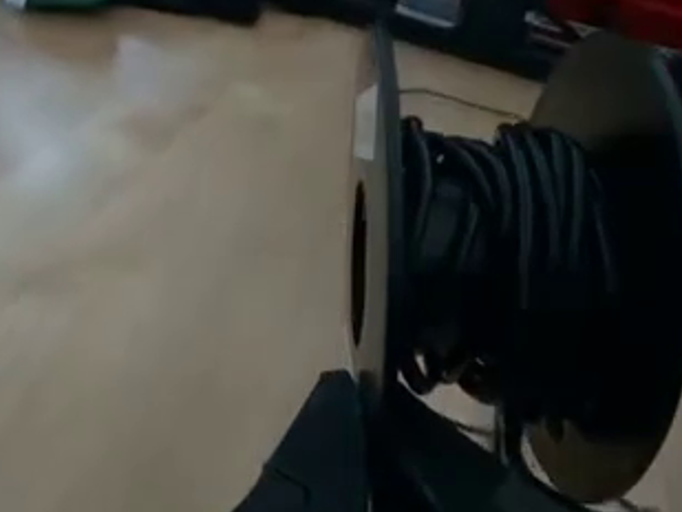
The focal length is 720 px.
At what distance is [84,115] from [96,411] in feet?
0.646

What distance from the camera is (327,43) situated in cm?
54.5

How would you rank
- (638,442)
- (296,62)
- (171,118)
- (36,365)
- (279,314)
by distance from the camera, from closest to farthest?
1. (638,442)
2. (36,365)
3. (279,314)
4. (171,118)
5. (296,62)

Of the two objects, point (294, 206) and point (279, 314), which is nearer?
point (279, 314)

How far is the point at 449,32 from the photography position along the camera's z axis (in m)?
0.594

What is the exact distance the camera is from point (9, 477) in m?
0.168

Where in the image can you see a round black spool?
(502, 261)

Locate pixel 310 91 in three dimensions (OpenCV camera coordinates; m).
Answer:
(-0.020, -0.102, 0.449)

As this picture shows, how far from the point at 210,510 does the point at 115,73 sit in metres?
0.291

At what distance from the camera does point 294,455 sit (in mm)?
77

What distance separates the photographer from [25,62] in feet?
1.246

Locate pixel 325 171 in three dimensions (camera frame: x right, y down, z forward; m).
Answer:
(-0.008, -0.042, 0.359)

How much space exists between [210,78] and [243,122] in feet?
0.194

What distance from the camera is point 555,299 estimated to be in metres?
0.104

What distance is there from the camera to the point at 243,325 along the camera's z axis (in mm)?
241

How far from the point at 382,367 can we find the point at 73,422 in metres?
0.125

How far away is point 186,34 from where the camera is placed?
0.484 meters

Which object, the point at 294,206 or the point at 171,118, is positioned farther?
the point at 171,118
